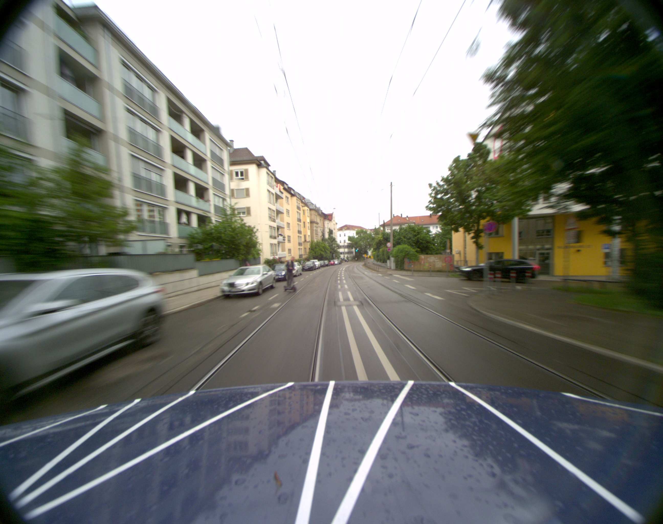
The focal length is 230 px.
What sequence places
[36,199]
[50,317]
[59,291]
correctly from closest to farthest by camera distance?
[50,317], [59,291], [36,199]

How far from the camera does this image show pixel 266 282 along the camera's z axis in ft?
40.7

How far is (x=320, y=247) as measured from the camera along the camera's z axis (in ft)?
206

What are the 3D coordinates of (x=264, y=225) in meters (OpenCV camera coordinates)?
(-10.40, -5.97, 35.37)

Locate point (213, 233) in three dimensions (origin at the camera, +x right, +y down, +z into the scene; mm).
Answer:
(-9614, -2517, 18723)

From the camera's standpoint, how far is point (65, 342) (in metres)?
3.06

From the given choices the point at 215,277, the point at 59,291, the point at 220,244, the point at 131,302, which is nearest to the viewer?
the point at 59,291

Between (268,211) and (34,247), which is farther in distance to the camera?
(268,211)

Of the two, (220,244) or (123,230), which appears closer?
(123,230)

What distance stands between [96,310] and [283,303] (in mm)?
6115

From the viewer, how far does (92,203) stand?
7.58 metres

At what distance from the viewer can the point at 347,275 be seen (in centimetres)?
2365

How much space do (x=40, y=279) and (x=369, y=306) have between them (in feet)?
35.6

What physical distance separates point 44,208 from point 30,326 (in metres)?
6.93

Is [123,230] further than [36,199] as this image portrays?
Yes

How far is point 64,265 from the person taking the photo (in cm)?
777

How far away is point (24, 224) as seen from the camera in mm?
7011

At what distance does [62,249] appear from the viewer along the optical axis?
8.18 meters

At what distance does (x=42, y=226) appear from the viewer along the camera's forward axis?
705 centimetres

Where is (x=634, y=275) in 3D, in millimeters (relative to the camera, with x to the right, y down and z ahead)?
(7741, 293, 5968)

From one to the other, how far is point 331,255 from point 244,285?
213 ft

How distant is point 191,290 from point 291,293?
18.6 feet

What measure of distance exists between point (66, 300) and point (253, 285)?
7502 millimetres
